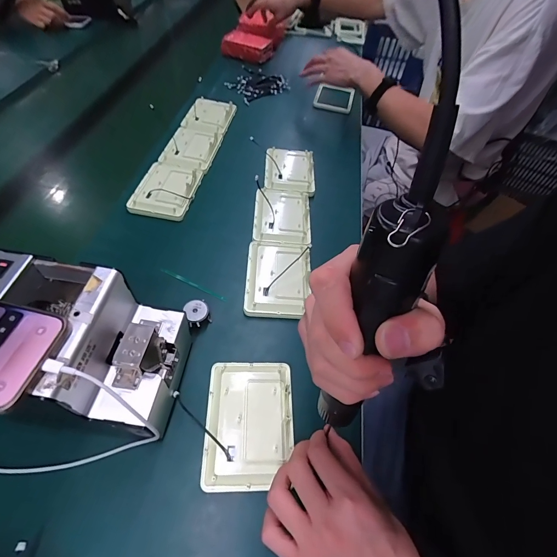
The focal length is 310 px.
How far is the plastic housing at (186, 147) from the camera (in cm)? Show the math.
Endpoints: (158, 160), (222, 137)
Physical size ≈ 14.1 cm
Apparent size = √((222 − 158)² + (160 − 137)²) = 68 px
Distance = focal length × physical size / apparent size = 310 × 14.1 / 68 = 64.3 cm
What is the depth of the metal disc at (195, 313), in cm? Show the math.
Endpoints: (189, 301), (200, 327)
Physical size ≈ 3.9 cm
Apparent size = √((200 − 189)² + (327 − 301)²) = 28 px
Distance = focal length × physical size / apparent size = 310 × 3.9 / 28 = 43.2 cm
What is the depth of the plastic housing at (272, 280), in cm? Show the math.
Endpoints: (276, 244), (276, 318)
Physical size ≈ 11.5 cm
Apparent size = 318 − 244 = 74 px
Distance = focal length × physical size / apparent size = 310 × 11.5 / 74 = 48.2 cm
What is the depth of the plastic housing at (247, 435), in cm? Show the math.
Endpoints: (246, 363), (246, 491)
Physical size ≈ 14.8 cm
Apparent size = 491 − 363 = 128 px
Distance = focal length × physical size / apparent size = 310 × 14.8 / 128 = 35.8 cm
